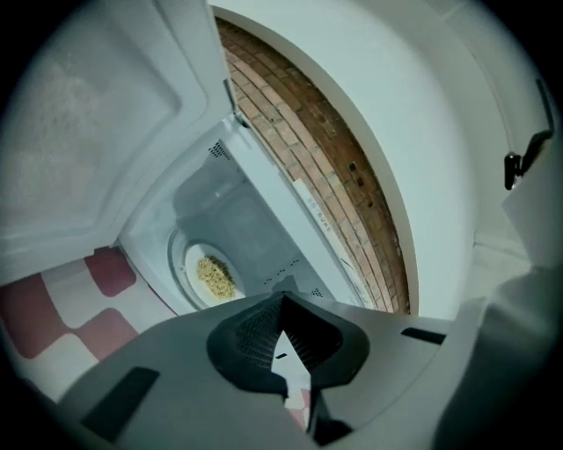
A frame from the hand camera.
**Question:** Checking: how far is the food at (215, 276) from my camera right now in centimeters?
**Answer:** I'd estimate 24.3 cm.

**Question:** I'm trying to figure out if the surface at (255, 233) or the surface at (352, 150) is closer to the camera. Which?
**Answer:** The surface at (255, 233) is closer.

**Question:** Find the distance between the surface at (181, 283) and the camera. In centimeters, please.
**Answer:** The depth is 16.5 cm.

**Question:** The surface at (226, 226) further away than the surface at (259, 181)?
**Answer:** yes

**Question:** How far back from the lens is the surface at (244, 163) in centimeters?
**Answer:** Roughly 12.6 cm.

